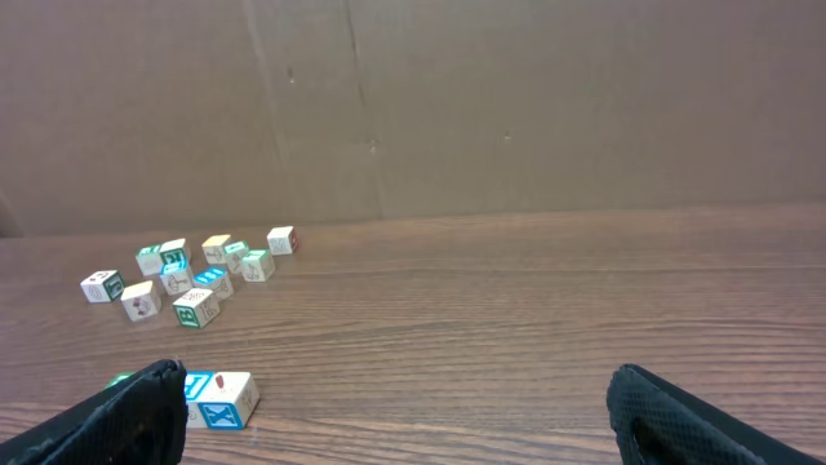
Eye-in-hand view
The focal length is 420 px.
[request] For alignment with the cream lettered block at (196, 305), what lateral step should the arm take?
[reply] Maybe 22.7 centimeters left.
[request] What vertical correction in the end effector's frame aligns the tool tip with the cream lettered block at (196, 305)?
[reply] You'd move 18.3 centimeters down.
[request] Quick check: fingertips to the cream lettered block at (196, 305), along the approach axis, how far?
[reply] The cream lettered block at (196, 305): 29.5 centimeters.
